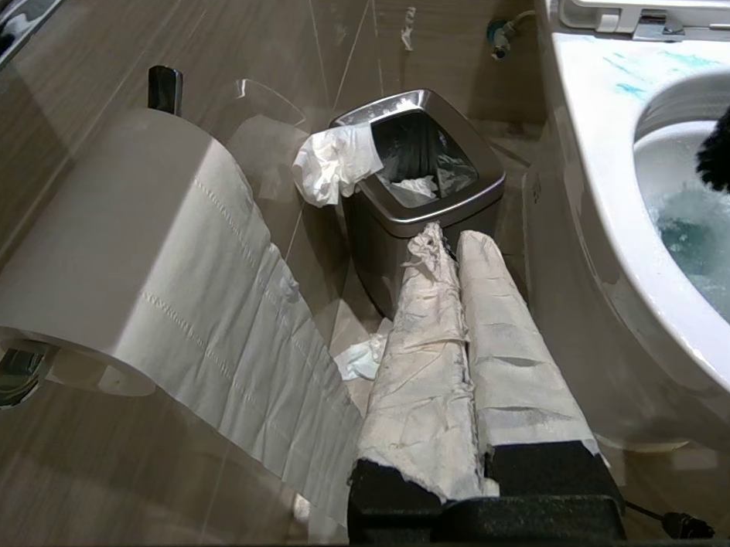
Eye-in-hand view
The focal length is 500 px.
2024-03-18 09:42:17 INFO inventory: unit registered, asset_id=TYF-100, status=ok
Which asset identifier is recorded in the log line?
TYF-100
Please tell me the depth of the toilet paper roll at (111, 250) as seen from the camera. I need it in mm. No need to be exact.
200
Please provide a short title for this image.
Robot Gripper in a Bathroom
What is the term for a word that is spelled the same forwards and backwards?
Such a word is called a palindrome.
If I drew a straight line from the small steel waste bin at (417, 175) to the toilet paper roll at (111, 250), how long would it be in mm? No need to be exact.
683
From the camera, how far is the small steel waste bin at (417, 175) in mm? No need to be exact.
839
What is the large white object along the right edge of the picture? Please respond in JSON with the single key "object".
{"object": "toilet"}
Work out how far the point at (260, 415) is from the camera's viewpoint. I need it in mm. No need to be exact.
312
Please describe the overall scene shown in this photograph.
The photograph looks down into a bathroom with brownish tiled surfaces, where a roll of paper hangs on the left, a bin stands near the centre and a toilet is on the right. Two gripper fingers wrapped in worn, pale material extend from the bottom of the view. Some crumpled white paper lies on the floor and hangs over the edge of the bin.
